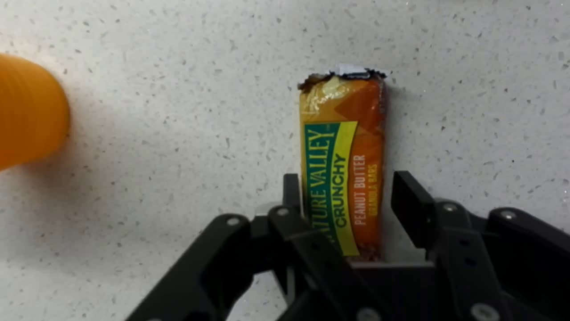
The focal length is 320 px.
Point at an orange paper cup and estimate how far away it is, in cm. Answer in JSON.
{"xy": [29, 112], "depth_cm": 15.8}
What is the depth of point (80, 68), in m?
0.18
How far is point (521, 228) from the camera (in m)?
0.11
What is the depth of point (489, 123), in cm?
17.0
